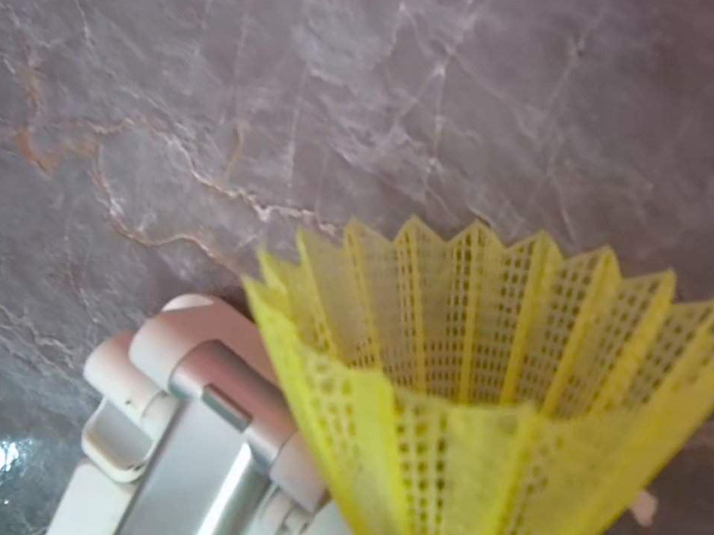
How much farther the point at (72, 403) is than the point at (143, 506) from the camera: 42 mm.
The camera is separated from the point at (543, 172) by 96 mm.
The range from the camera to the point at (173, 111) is 130 mm.
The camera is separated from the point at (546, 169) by 96 mm.
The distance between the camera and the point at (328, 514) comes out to 101 mm.
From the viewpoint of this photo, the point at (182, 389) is 95 mm away.
